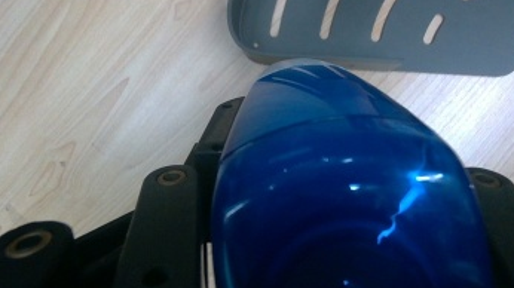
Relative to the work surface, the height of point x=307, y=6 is 0.0 centimetres.
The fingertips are 14.8 centimetres off the work surface.
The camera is 26.2 centimetres above the work surface.
